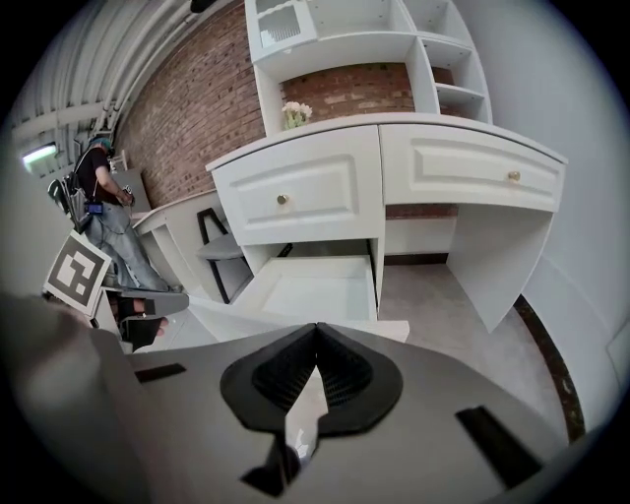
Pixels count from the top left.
Q1. Ranking point (x=438, y=256) and point (x=417, y=164) by distance from the camera, which comes out farther?
A1. point (x=438, y=256)

Q2. What's the 3D distance point (x=273, y=349) to point (x=438, y=256) in millimeters?
A2. approx. 1239 mm

Q3. whether point (x=326, y=170) is farther from the viewer than point (x=273, y=349)
A3. yes

Q4. between point (x=248, y=140) and point (x=286, y=162) which is further from camera
A4. point (x=248, y=140)

Q5. Estimate the camera's range to point (x=295, y=163). I need it in millimeters.
A5. approx. 261 mm

Q6. Distance from point (x=286, y=162) to point (x=326, y=170) in millimeters?
A6. approx. 79 mm

